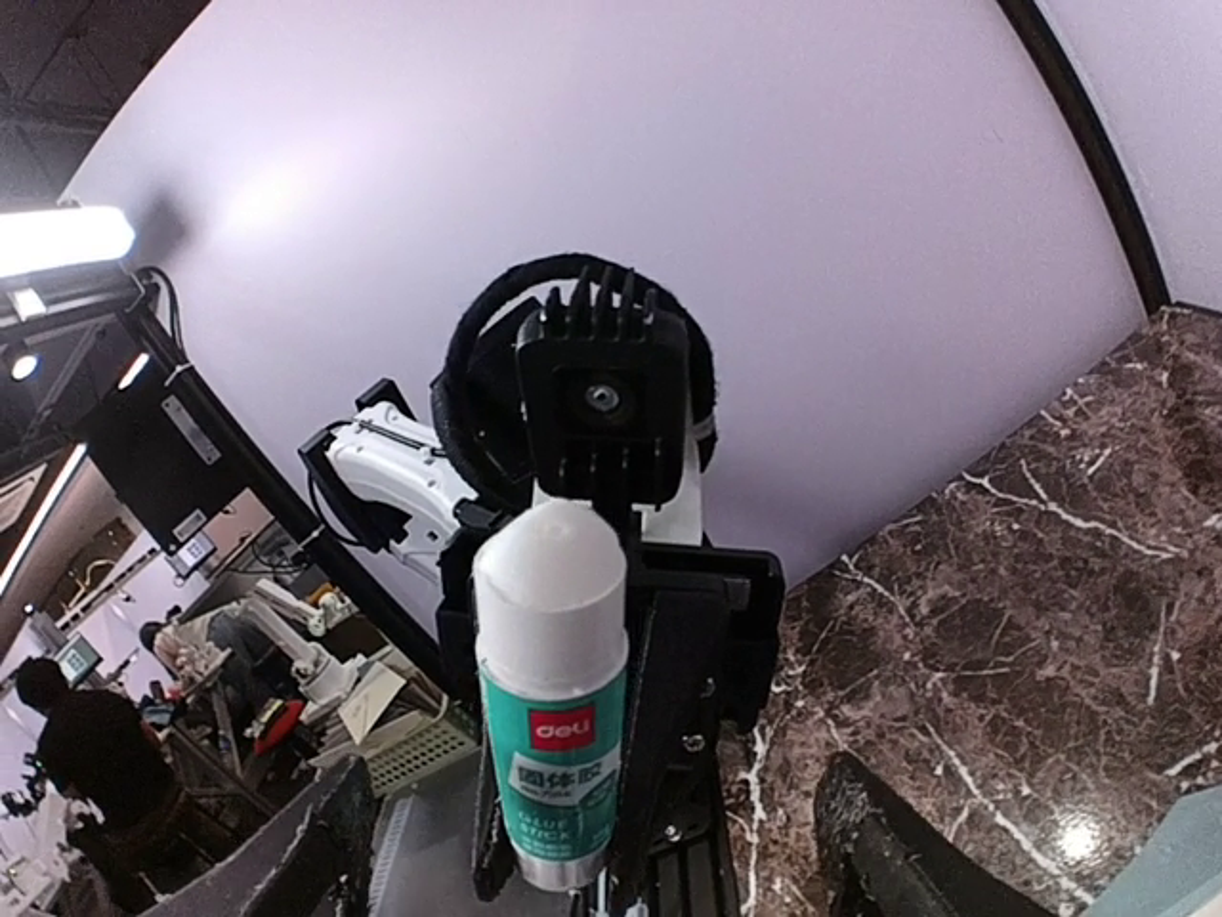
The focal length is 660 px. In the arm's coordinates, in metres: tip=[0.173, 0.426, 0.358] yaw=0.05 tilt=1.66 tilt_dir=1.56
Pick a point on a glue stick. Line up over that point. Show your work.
Glue stick: at (554, 568)
Going straight down, the gripper lands at: (595, 792)
Offset right in the image ≈ 0.017 m, ignoring height (the point only appears left of the landing spot because of the viewpoint)
Offset up in the image ≈ 0.006 m
Image right, in the arm's axes = (cos(yaw), sin(yaw)) = (cos(0.05), sin(0.05)) = (0.999, 0.050)
Image up, in the arm's axes = (-sin(yaw), cos(yaw)) = (-0.050, 0.999)
Move = offset right × image right + offset up × image up = 0.017 × (0.999, 0.050) + 0.006 × (-0.050, 0.999) = (0.017, 0.007) m
Goal = tip + move = (0.173, 0.426) + (0.017, 0.007) = (0.190, 0.433) m
Length of the move = √(0.017² + 0.007²) = 0.018 m
Lined up before the move (within 0.02 m)? 0.018 < 0.02, so yes
